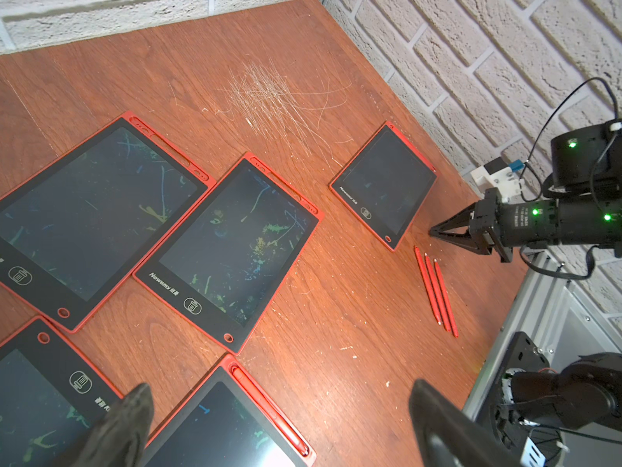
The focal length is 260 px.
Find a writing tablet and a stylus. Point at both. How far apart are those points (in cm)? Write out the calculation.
Writing tablet: at (384, 182), depth: about 45.4 cm
Stylus: at (423, 269), depth: about 41.8 cm
Offset across the image: about 14.7 cm
Depth offset = 45.4 - 41.8 = 3.6 cm
Straight-line distance = sqrt(offset across the image^2 + depth offset^2) = sqrt(14.7^2 + 3.6^2) = 15.1 cm
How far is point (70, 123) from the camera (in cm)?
31.6
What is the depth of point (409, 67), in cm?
54.0
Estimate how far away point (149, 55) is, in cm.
38.6
